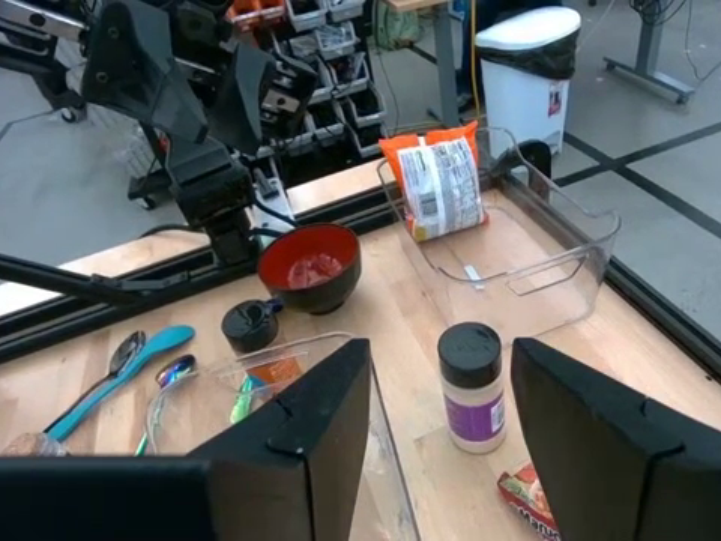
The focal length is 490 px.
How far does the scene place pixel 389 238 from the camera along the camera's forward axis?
637 millimetres

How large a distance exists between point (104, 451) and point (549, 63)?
199.7 cm

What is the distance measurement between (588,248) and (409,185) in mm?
218

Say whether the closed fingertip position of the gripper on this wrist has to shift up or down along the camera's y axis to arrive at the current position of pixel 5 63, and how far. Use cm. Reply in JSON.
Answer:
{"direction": "up", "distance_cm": 12.2}

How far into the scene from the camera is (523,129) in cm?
210.6

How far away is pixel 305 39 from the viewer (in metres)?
2.035

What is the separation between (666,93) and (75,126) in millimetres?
4072

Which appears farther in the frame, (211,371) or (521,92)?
(521,92)

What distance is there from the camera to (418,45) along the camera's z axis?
3.692m

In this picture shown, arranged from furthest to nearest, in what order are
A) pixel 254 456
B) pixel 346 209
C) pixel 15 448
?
pixel 346 209
pixel 15 448
pixel 254 456

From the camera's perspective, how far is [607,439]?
0.210ft

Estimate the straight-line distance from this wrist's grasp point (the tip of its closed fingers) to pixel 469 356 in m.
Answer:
0.228

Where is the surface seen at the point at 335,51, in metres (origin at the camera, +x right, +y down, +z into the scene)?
(-0.100, -0.921, 2.052)

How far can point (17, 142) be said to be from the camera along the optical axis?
152.60 inches

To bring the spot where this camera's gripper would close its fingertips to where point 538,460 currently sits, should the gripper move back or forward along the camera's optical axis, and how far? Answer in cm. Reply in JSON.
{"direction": "back", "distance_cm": 2.0}

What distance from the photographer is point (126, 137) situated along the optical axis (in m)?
2.595

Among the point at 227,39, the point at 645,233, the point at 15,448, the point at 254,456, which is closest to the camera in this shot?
the point at 254,456

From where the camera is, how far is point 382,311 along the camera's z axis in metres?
0.536

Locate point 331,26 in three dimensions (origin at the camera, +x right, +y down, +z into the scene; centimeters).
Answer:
(-11.7, -100.5, 200.5)

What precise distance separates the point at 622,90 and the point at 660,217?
48.75 inches

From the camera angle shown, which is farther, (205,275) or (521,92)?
(521,92)

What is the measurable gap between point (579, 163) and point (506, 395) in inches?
81.43

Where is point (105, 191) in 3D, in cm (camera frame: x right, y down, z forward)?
(-144.6, -44.9, 285.4)

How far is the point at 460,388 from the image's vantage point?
334mm

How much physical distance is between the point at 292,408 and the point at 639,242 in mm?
1930

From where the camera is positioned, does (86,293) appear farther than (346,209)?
No

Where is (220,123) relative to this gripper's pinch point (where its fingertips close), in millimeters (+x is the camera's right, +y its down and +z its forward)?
(-101, -106, 187)
